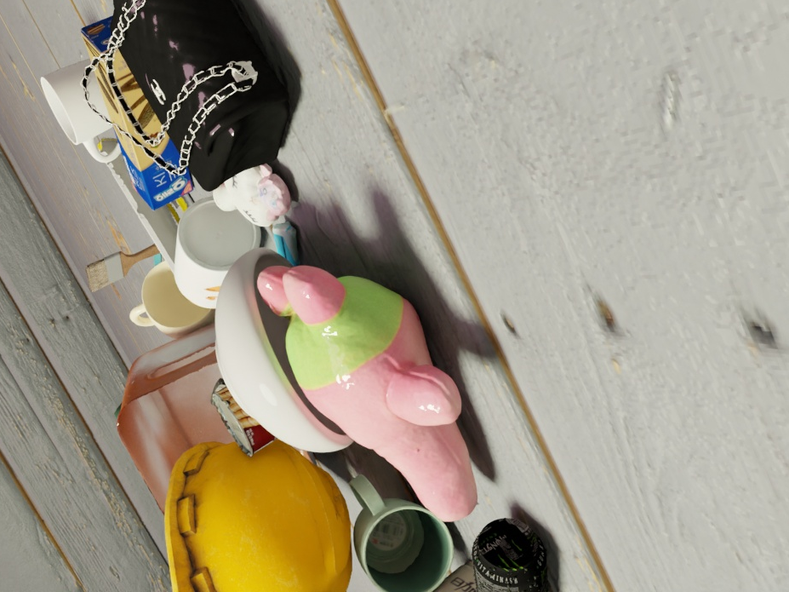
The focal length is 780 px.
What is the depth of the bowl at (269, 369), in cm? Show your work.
Opposite edges: (248, 251), (321, 453)
Physical size ≈ 17.7 cm
Size in pixels = sqrt((321 - 248)^2 + (453 - 251)^2) = 215 px
Distance from the camera = focal length * physical size / size in pixels = 780 * 17.7 / 215 = 64.2 cm
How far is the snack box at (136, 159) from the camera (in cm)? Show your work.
Opposite edges: (84, 27), (173, 201)
Physical size ≈ 20.5 cm
Size in pixels = sqrt((173 - 84)^2 + (201 - 27)^2) = 195 px
Distance from the camera = focal length * physical size / size in pixels = 780 * 20.5 / 195 = 82.0 cm
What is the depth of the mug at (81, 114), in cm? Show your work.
Opposite edges: (68, 65), (103, 163)
Physical size ≈ 11.9 cm
Size in pixels = sqrt((103 - 68)^2 + (163 - 65)^2) = 104 px
Distance from the camera = focal length * physical size / size in pixels = 780 * 11.9 / 104 = 89.2 cm
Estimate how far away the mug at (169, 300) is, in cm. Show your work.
Opposite edges: (151, 268), (206, 324)
Physical size ≈ 10.1 cm
Size in pixels = sqrt((206 - 151)^2 + (324 - 268)^2) = 78 px
Distance from the camera = focal length * physical size / size in pixels = 780 * 10.1 / 78 = 101.0 cm
